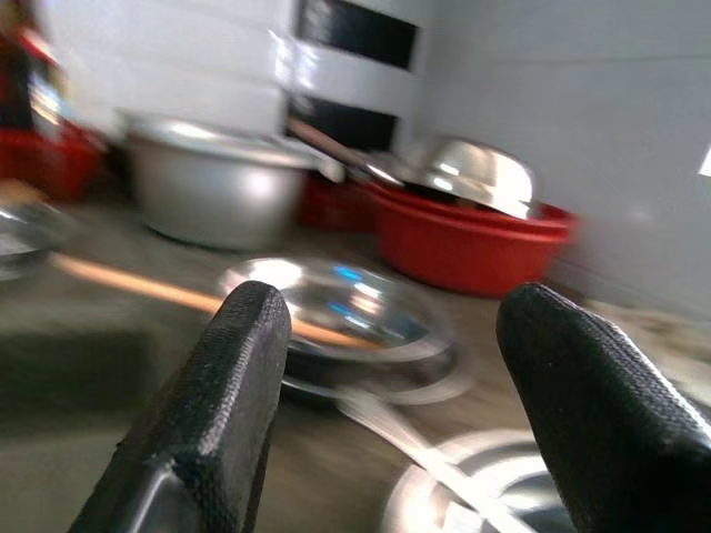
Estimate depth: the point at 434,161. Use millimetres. approx. 571 millimetres
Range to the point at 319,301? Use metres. approx. 0.365 metres
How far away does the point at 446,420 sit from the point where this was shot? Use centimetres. approx. 29.6 centimetres
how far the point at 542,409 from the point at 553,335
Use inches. approx. 0.5 inches
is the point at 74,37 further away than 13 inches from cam yes
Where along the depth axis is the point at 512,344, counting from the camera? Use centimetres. approx. 9.3 centimetres
